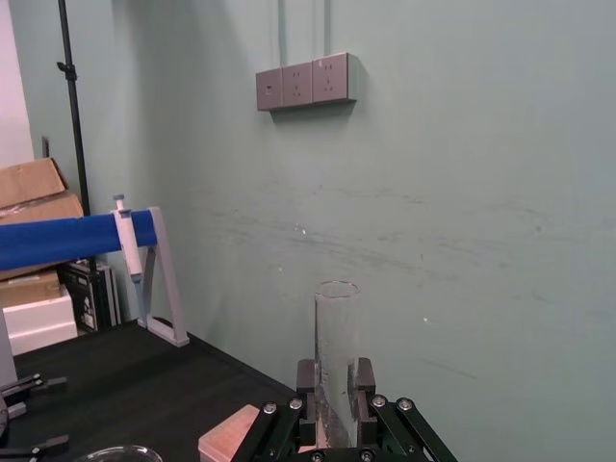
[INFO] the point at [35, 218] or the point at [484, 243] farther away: the point at [35, 218]
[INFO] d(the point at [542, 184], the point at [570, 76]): 157 millimetres
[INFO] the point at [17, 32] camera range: 2114 millimetres
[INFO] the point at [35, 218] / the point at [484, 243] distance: 1711 millimetres
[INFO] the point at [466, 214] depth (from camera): 666 millimetres
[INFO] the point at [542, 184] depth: 584 millimetres
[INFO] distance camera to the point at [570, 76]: 543 millimetres
